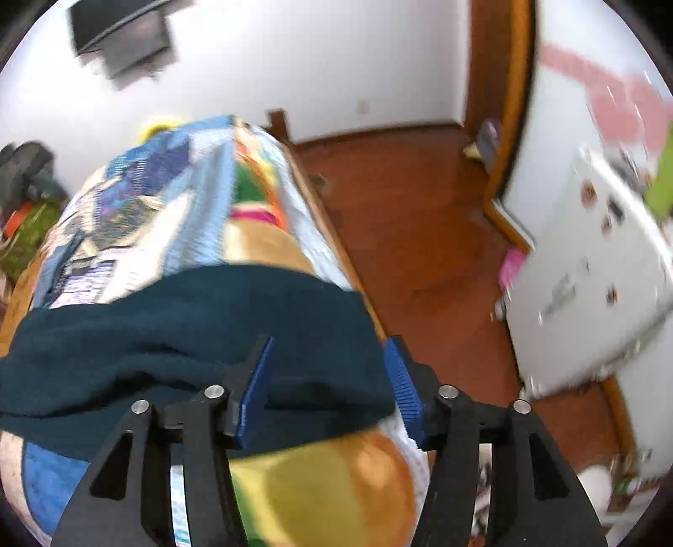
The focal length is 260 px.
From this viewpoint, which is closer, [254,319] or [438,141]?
[254,319]

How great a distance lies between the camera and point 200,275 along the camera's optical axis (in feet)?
0.813

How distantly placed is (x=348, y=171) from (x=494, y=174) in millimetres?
806

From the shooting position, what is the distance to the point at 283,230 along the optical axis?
376mm

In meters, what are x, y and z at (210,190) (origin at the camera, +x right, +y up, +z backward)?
(-0.210, 0.157, -0.410)

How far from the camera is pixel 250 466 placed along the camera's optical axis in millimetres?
134

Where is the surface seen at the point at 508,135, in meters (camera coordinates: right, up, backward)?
(0.688, 0.553, -0.708)

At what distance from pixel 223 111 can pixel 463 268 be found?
1536mm

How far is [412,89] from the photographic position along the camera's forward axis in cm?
142.8

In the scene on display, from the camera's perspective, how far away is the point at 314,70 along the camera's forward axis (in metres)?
1.188

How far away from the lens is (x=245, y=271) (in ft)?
0.839

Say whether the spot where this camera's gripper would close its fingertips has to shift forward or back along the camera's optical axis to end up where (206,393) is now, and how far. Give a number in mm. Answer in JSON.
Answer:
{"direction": "back", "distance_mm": 57}

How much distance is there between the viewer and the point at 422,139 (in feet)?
5.273

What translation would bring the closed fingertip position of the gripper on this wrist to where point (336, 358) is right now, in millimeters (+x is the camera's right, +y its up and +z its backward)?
(5, -31, -88)

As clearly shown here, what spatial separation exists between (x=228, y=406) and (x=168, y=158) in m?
0.758

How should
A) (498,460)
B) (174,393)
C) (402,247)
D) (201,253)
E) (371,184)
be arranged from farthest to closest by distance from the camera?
(371,184), (402,247), (201,253), (174,393), (498,460)

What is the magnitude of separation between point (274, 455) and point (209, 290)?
0.528 ft

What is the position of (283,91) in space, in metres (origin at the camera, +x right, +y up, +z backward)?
(-0.276, 1.128, -1.247)

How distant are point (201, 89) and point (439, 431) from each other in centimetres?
168.2

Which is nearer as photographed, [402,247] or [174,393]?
[174,393]

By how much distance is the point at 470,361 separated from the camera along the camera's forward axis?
741 millimetres

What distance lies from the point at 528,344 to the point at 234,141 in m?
0.968

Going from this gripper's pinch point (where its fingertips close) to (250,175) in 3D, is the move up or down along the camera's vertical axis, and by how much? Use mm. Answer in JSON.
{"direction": "up", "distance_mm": 218}

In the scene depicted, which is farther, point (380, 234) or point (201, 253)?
point (380, 234)

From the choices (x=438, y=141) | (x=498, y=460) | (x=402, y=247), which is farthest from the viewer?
(x=438, y=141)

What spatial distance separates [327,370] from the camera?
206 mm

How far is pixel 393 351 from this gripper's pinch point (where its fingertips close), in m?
0.036
